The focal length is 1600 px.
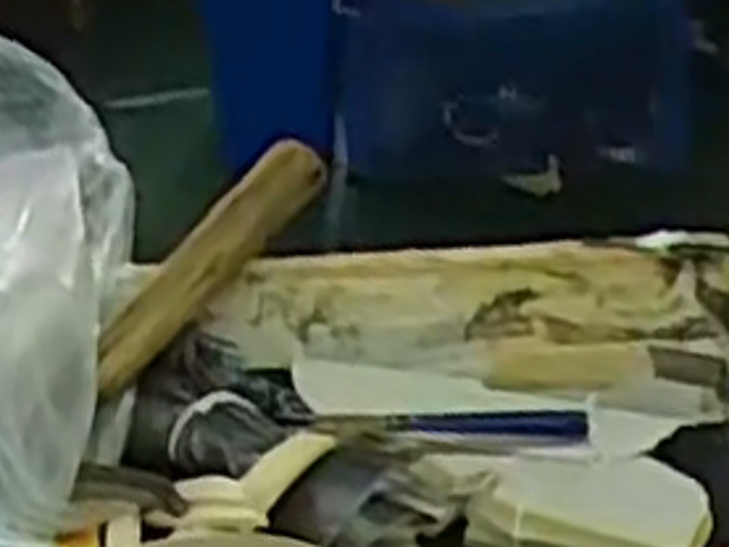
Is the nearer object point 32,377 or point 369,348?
point 32,377

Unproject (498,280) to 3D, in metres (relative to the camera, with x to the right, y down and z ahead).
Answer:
(0.056, 0.003, 0.679)

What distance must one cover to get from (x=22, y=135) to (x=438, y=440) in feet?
0.725

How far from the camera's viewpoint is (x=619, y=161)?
257.1 centimetres

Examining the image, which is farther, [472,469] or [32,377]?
[472,469]

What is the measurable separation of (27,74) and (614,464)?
0.963 feet

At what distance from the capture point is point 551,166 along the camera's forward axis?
8.212 feet

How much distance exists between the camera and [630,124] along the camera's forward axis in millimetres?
2502

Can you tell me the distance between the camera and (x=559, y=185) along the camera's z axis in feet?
8.325

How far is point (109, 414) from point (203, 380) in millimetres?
47

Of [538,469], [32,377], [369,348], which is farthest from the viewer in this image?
[369,348]

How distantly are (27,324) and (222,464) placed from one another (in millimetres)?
115

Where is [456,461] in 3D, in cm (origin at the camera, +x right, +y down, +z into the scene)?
(3.6, 7.5, 63.4)

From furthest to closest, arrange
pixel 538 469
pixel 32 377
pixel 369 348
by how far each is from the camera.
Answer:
pixel 369 348 → pixel 538 469 → pixel 32 377

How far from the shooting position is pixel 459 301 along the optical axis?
2.240 ft

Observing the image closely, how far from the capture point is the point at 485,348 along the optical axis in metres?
0.690

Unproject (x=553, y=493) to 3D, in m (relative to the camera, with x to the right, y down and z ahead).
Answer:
(0.073, 0.084, 0.615)

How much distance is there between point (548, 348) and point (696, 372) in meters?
0.063

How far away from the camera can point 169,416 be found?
647mm

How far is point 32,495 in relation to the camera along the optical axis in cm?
59.4

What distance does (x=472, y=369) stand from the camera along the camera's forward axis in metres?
0.690

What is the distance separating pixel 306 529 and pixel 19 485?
108 mm
